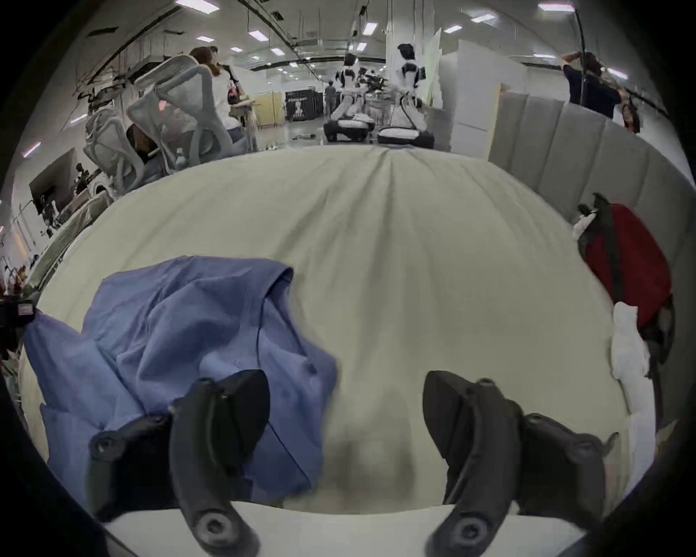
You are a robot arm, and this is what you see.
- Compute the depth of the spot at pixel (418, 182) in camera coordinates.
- 373 mm.
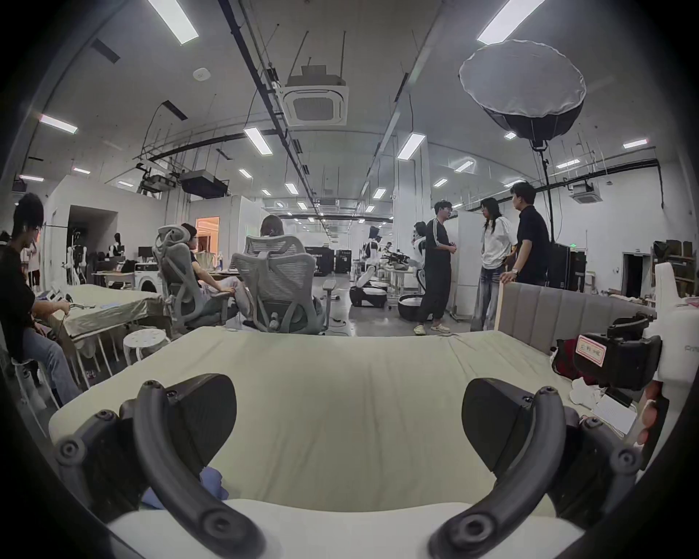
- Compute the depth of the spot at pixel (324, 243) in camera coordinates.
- 8252 mm.
